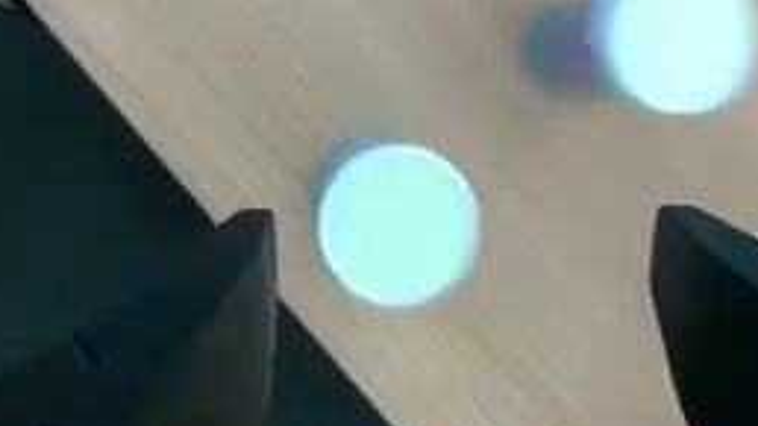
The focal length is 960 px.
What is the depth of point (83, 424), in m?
0.061
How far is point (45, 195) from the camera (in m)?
0.253
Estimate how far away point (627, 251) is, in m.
0.225
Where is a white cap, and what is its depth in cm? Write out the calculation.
Pixel: (398, 210)
Opposite edges: (399, 145), (399, 307)
Size in the image = 307 - 145 = 162 px
Actual size ≈ 2.6 cm
Depth = focal length · actual size / size in the image = 960 · 2.6 / 162 = 15.4 cm
